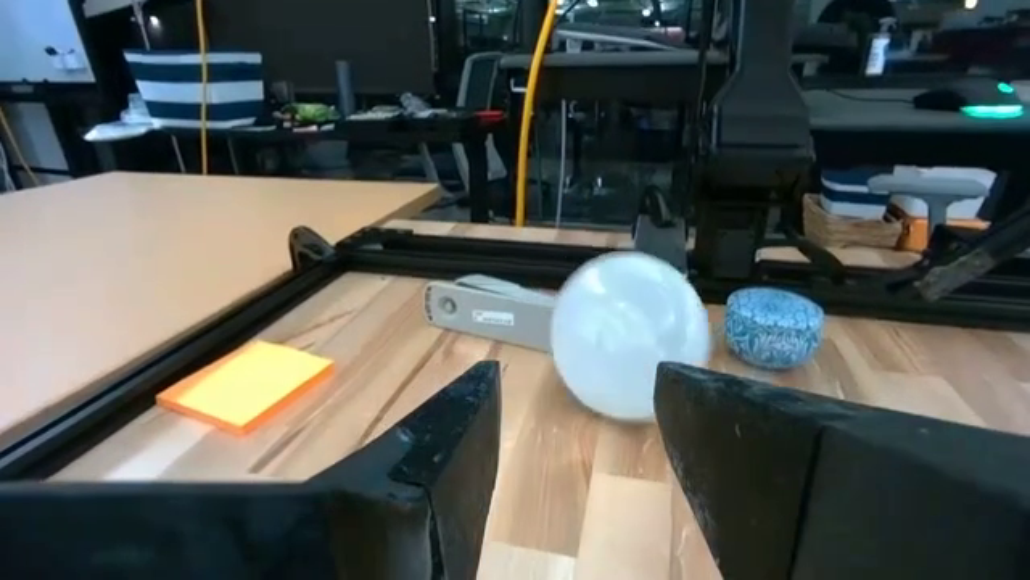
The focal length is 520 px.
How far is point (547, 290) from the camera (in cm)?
47.6
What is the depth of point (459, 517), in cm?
6.8
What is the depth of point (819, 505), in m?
0.061
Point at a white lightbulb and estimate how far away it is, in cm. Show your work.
Pixel: (626, 335)
Edge pixels: (570, 391), (681, 273)
Size in the image = √((681 − 570)² + (391 − 273)²) = 162 px
Real size ≈ 8.9 cm
Distance from the camera = focal length × real size / size in the image = 520 × 8.9 / 162 = 28.6 cm
